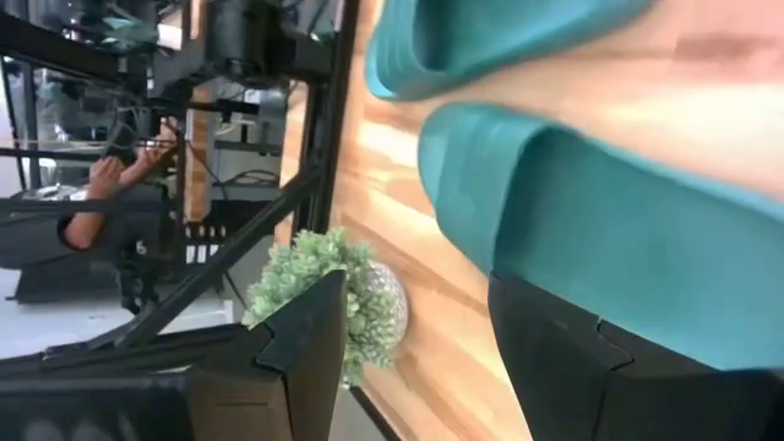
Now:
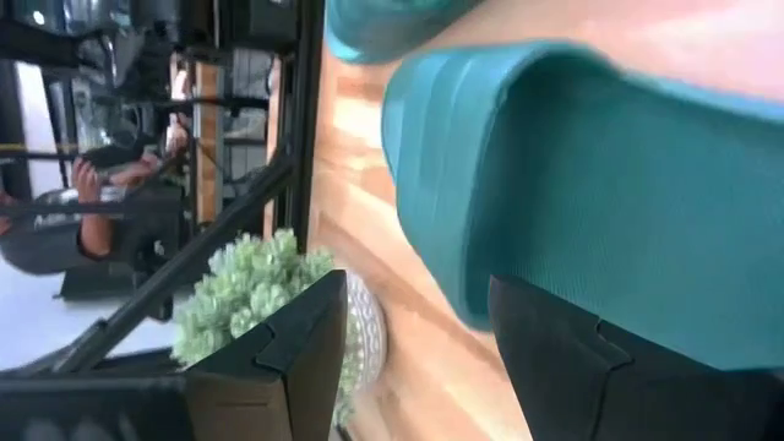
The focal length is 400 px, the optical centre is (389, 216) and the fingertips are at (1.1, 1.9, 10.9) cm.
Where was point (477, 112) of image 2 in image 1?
[506, 158]
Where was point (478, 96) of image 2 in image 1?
[506, 147]
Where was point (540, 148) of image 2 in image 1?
[540, 179]
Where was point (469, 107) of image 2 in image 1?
[500, 153]
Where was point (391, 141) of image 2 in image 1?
[426, 163]
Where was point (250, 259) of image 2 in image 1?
[314, 246]
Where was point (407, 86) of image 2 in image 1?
[444, 127]
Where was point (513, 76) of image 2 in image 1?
[529, 138]
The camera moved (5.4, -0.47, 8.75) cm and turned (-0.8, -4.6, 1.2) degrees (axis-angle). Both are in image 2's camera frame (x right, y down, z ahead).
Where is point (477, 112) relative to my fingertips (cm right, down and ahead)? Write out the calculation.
In image 1: (506, 158)
Lens distortion: small
With the camera's turn undone = (506, 158) rotated by (0.8, 4.6, -1.2) degrees = (541, 148)
Parallax in x = 541 − 477 = 64 px
Pixels from centre = 541 − 389 = 152 px
Depth = (focal length × move right − pixels from centre × move ahead) ÷ parallax = (400 × 5.4 − 152 × 8.75) ÷ 64 = (2160 − 1330) ÷ 64 = 830 ÷ 64 = 13.0 cm
Right of the camera = (x − centre x) × depth ÷ focal length = (477 − 389) × 13.0 ÷ 400 = 2.9 cm
Down from the camera = (y − centre y) × depth ÷ focal length = (112 − 216) × 13.0 ÷ 400 = -3.4 cm
Offset = (right, down, depth) − fingertips = (2.9, -3.4, 13.0) − (1.1, 1.9, 10.9) = (1.8, -5.3, 2.1) cm
Is that point where the fingertips would close? no
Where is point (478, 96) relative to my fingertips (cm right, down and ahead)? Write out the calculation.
In image 1: (506, 147)
Lens distortion: small
With the camera's turn undone = (506, 147) rotated by (0.8, 4.6, -1.2) degrees = (541, 136)
Parallax in x = 541 − 478 = 63 px
Pixels from centre = 541 − 389 = 152 px
Depth = (focal length × move right − pixels from centre × move ahead) ÷ parallax = (400 × 5.4 − 152 × 8.75) ÷ 63 = (2160 − 1330) ÷ 63 = 830 ÷ 63 = 13.2 cm
Right of the camera = (x − centre x) × depth ÷ focal length = (478 − 389) × 13.2 ÷ 400 = 2.9 cm
Down from the camera = (y − centre y) × depth ÷ focal length = (96 − 216) × 13.2 ÷ 400 = -4.0 cm
Offset = (right, down, depth) − fingertips = (2.9, -4.0, 13.2) − (1.1, 1.9, 10.9) = (1.8, -5.9, 2.3) cm
Is that point where the fingertips would close? no
